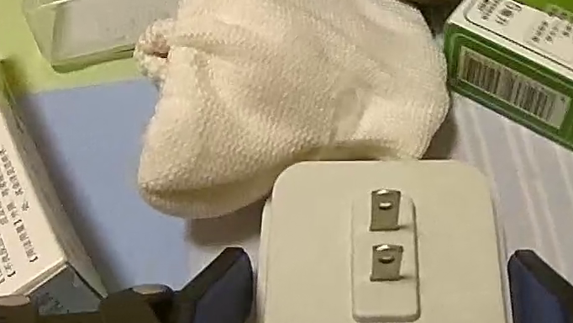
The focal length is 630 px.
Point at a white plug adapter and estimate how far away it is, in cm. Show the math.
Pixel: (379, 271)
Edges: (257, 285), (505, 285)
Span in the image = 505 − 257 = 248 px
True span ≈ 5.6 cm
Depth = focal length × true span ÷ span in the image = 630 × 5.6 ÷ 248 = 14.2 cm
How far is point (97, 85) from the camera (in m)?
0.210
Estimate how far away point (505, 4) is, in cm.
19.1
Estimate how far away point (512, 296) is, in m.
0.136
